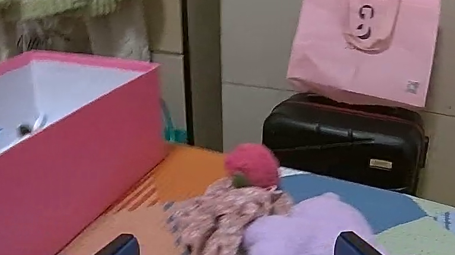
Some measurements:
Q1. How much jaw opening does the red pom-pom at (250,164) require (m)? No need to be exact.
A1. Probably around 0.05 m.

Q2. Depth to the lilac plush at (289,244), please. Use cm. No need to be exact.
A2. The lilac plush at (289,244) sits about 32 cm away.

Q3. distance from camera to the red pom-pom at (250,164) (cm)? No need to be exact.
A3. Approximately 38 cm.

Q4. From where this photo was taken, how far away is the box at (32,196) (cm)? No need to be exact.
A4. Depth: 31 cm.

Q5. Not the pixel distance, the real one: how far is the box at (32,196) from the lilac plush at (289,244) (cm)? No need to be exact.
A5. It comes to 20 cm.

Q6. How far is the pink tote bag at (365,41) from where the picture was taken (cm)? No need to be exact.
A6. Around 91 cm.

